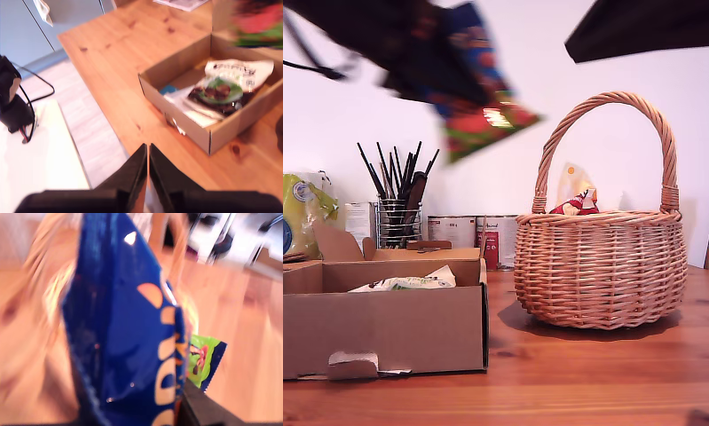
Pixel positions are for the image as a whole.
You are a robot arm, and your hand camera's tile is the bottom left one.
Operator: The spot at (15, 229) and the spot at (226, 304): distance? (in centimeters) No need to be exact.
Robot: 44 cm
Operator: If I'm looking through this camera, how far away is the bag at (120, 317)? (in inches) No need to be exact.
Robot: 3 in
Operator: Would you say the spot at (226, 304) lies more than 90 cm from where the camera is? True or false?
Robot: False
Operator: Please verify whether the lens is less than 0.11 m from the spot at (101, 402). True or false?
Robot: True
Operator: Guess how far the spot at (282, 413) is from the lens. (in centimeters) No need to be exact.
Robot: 34 cm
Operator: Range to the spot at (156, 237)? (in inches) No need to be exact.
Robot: 24 in
